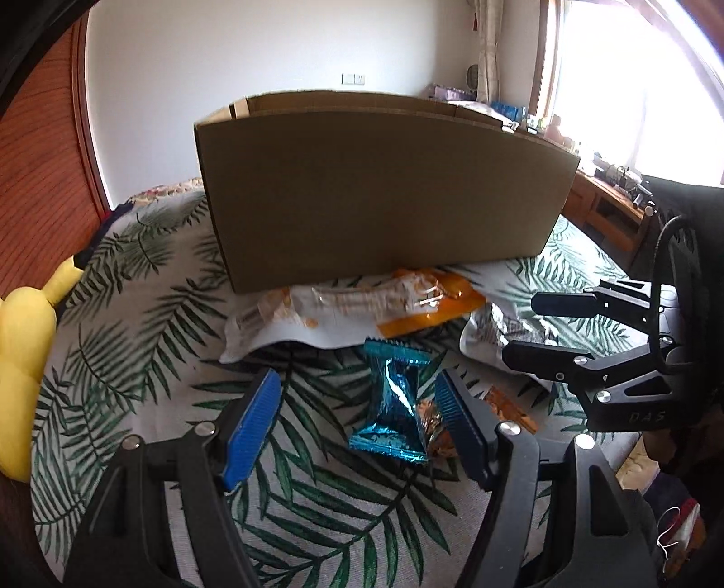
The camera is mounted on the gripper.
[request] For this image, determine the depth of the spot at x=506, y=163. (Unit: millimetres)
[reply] Roughly 161 millimetres.
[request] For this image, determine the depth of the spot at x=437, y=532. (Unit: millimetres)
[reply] Roughly 91 millimetres.
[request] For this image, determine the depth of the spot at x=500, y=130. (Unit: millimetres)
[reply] Roughly 140 millimetres.
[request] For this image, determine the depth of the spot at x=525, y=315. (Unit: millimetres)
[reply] Roughly 194 millimetres.
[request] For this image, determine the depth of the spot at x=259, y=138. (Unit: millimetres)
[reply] Roughly 115 millimetres.
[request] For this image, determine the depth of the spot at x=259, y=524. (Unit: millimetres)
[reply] Roughly 89 millimetres.
